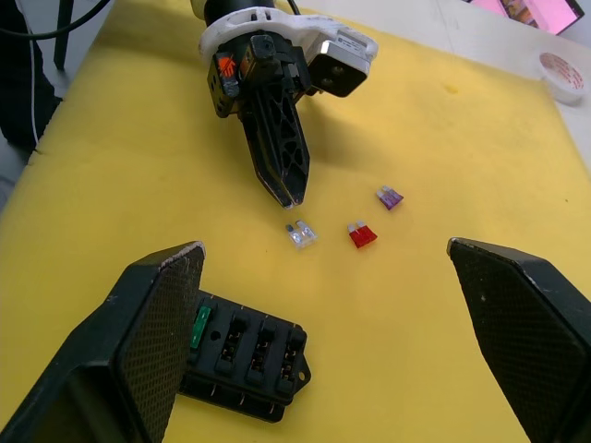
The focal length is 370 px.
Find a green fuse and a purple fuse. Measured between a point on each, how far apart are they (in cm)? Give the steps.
Green fuse: pixel (204, 311), depth ~ 17.5 cm
Purple fuse: pixel (389, 196), depth ~ 29.5 cm
Difference across the image ~ 13.4 cm
Depth difference = 29.5 - 17.5 = 12.0 cm
Distance = sqrt(difference across the image**2 + depth difference**2) = sqrt(13.4**2 + 12.0**2) = 18.0 cm
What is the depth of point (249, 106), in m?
0.235
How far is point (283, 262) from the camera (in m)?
0.237
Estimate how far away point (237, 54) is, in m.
0.221
